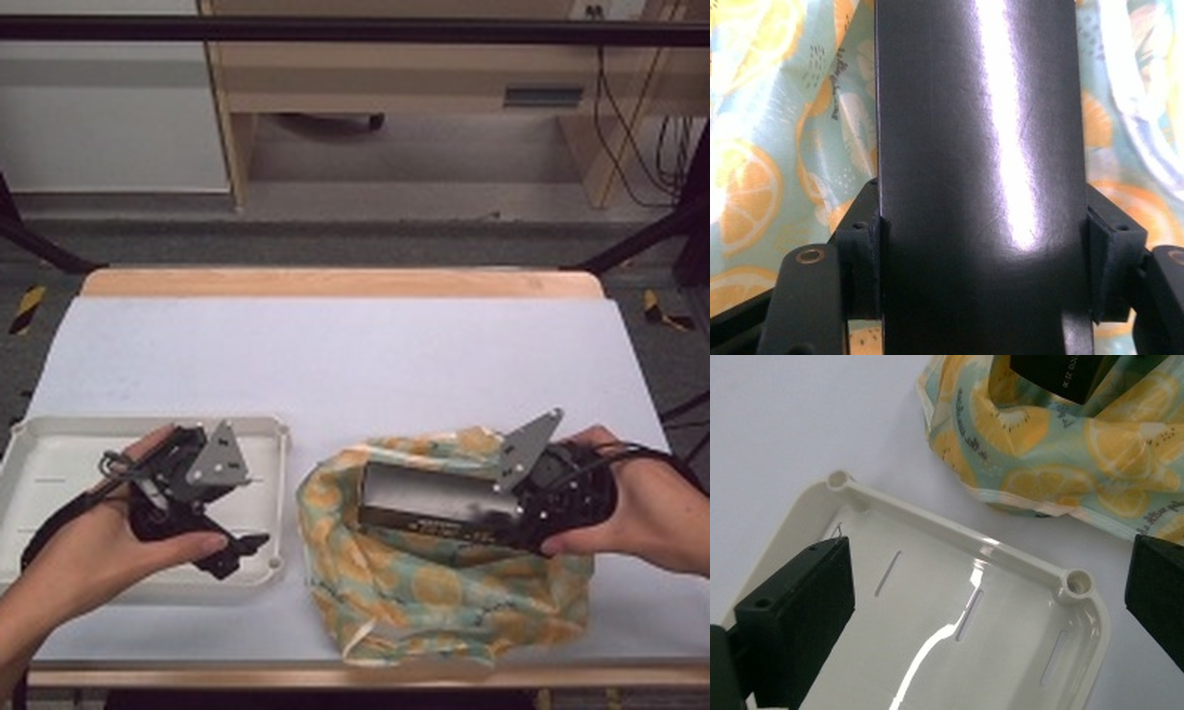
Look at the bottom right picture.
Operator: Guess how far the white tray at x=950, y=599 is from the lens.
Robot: 20.9 centimeters
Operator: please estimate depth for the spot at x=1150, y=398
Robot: 17.0 centimeters
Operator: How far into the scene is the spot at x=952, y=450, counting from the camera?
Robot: 17.1 centimeters
